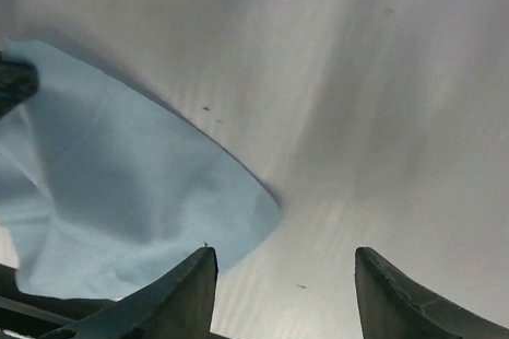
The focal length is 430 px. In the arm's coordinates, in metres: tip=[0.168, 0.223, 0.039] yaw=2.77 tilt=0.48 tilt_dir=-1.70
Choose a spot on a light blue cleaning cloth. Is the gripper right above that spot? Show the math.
Light blue cleaning cloth: at (107, 188)
Spot straight below the gripper: (295, 215)
Gap right in the picture: about -0.082 m
Gap up in the picture: about 0.009 m
Picture right, in the arm's axes = (cos(yaw), sin(yaw)) = (cos(2.77), sin(2.77)) = (-0.932, 0.363)
Picture up, in the arm's axes = (-sin(yaw), cos(yaw)) = (-0.363, -0.932)
Move = gap right * picture right + gap up * picture up = -0.082 * (-0.932, 0.363) + 0.009 * (-0.363, -0.932) = (0.073, -0.038) m
Goal = tip + move = (0.168, 0.223) + (0.073, -0.038) = (0.241, 0.185) m
Length of the move = sqrt(0.073^2 + (-0.038)^2) = 0.082 m
Lined up (within 0.02 m)? 0.082 >= 0.02, so no
